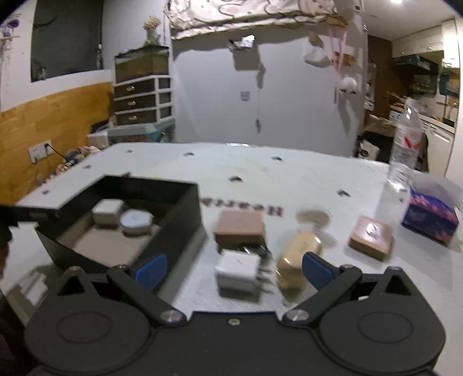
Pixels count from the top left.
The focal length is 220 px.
**Question:** Is the white charger block @ (237, 270) small enough across to fit between gripper fingers set to 3 centimetres? Write 1 for yes and 0 for no.
**Answer:** 0

**Question:** To get to the white charger block @ (237, 270) in this view, which way must the blue tissue box @ (420, 214) slide, left or right?
**Answer:** Left

